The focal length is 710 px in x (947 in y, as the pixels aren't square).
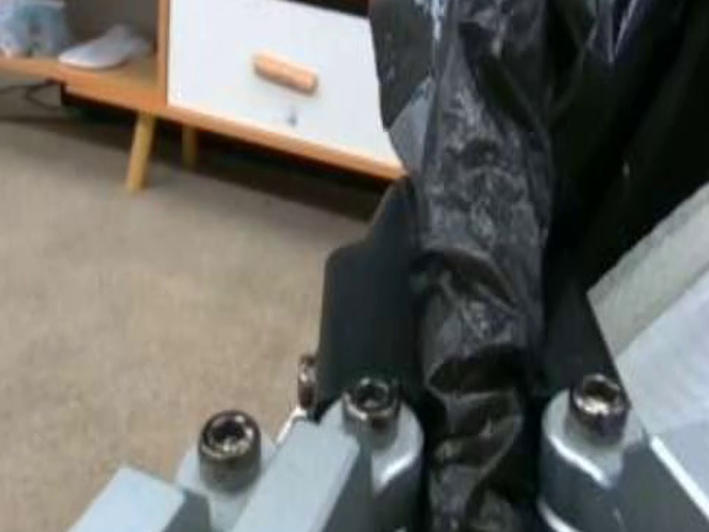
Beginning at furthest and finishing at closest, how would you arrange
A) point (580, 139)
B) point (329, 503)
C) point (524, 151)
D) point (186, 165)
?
point (186, 165) → point (580, 139) → point (524, 151) → point (329, 503)

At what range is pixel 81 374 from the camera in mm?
943

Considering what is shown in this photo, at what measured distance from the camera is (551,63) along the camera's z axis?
120 mm

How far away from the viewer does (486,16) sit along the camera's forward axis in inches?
4.53

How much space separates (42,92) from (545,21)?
1928 millimetres

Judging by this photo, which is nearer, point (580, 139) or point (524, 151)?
point (524, 151)

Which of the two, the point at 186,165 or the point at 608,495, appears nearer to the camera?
the point at 608,495

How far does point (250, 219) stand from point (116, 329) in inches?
16.47

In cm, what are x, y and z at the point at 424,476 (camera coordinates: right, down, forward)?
(0.9, 2.1, 9.4)

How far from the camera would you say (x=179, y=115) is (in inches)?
52.02

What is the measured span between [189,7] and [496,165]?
1.263 meters

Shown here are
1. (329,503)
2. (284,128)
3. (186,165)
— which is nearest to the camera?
(329,503)

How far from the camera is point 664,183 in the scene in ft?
0.535

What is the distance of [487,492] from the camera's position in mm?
91

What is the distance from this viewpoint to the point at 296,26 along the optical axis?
4.046 feet

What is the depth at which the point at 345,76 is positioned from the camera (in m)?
1.228

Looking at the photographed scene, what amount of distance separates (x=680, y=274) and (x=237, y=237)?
1.233 metres

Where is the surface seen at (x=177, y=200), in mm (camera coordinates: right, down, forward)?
(-357, -100, 1432)

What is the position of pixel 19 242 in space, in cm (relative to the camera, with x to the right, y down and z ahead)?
(-56.1, -3.0, 119.3)

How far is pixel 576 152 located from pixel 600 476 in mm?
66

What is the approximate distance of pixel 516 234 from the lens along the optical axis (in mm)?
105

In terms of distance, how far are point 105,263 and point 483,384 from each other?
46.06 inches

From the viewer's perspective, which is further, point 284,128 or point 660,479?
point 284,128
